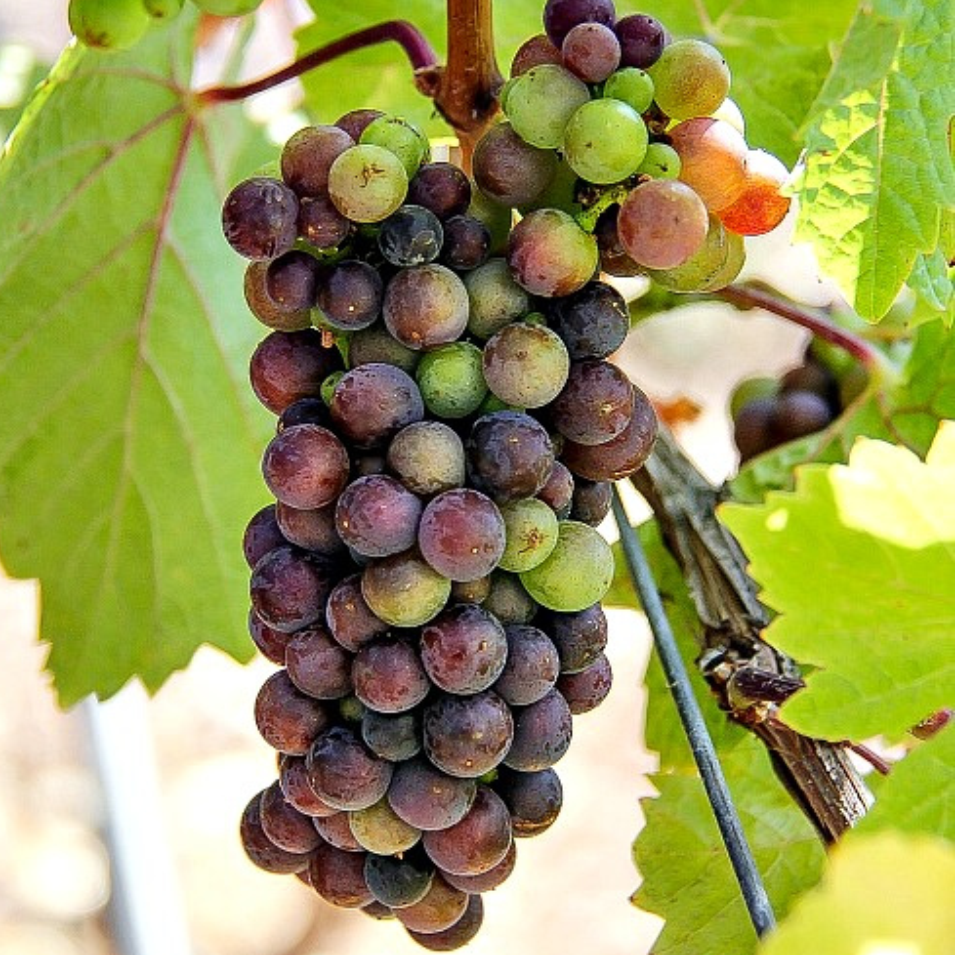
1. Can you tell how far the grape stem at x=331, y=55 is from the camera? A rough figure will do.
43 centimetres
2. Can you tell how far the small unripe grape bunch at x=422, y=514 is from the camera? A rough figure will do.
35 centimetres
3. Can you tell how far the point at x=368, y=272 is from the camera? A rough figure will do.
36 centimetres
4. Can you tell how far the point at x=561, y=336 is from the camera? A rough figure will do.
36 centimetres
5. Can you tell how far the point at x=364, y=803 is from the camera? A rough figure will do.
36 centimetres
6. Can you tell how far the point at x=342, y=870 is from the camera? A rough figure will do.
38 centimetres
